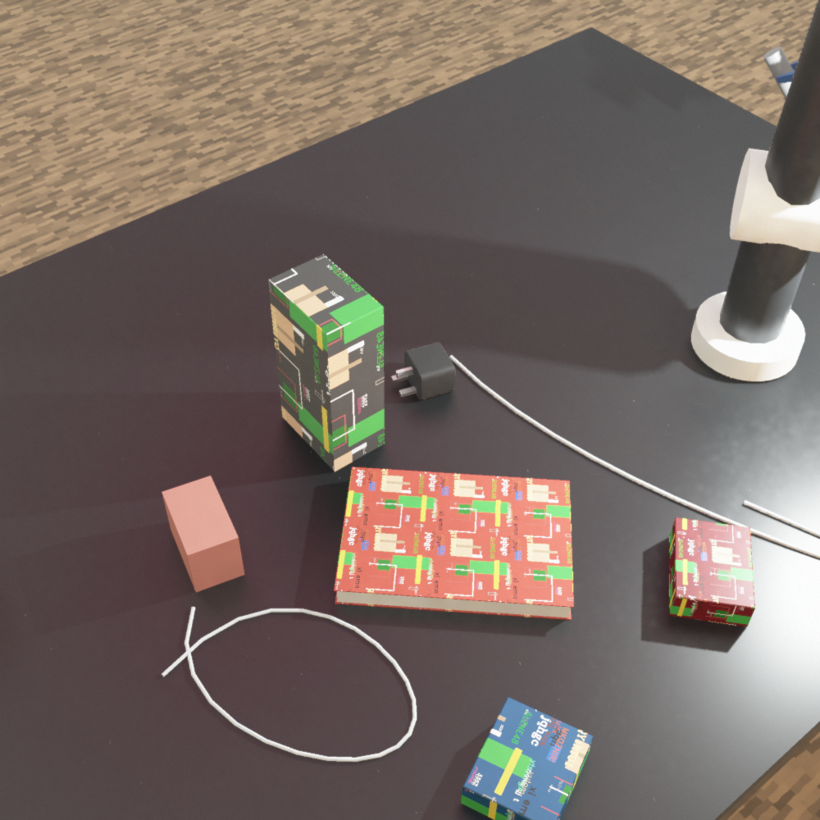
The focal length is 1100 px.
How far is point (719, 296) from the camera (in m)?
1.192
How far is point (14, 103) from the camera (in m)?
2.672
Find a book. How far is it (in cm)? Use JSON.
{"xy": [457, 544], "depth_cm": 97.7}
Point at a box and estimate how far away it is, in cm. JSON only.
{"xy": [711, 572], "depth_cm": 94.8}
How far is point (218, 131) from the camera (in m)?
2.599
